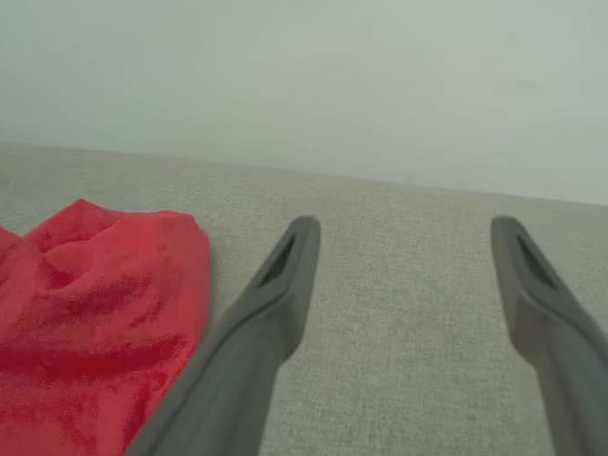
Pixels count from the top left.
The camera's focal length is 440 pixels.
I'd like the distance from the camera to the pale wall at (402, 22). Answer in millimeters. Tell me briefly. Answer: From the lens, the pale wall at (402, 22) is about 521mm away.
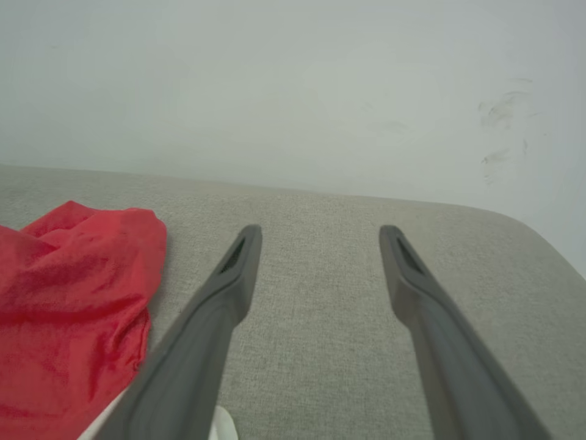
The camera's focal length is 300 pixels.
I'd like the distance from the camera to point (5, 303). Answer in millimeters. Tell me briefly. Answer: From the lens, point (5, 303) is about 182mm away.
